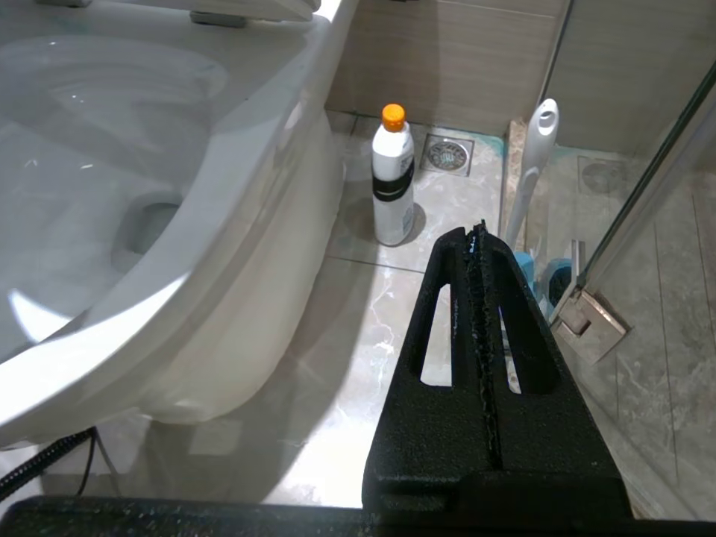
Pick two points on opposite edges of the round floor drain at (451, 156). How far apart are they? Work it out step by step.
Physical span ~ 7.7 cm
Opposite edges: (428, 152), (466, 159)
Span in the image = sqrt((466 - 428)**2 + (159 - 152)**2) = 39 px
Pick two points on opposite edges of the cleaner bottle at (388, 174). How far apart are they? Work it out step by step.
Physical span ~ 6.1 cm
Opposite edges: (373, 174), (413, 174)
Span in the image = 413 - 373 = 40 px
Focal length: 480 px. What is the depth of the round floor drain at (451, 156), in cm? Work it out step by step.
Distance = focal length * physical span / span in the image = 480 * 7.7 / 39 = 94.8 cm
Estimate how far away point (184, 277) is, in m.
0.36
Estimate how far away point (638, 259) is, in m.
0.38
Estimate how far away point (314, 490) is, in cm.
63.9
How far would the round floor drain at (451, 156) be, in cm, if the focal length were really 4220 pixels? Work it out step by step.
Distance = focal length * physical span / span in the image = 4220 * 7.7 / 39 = 833.2 cm
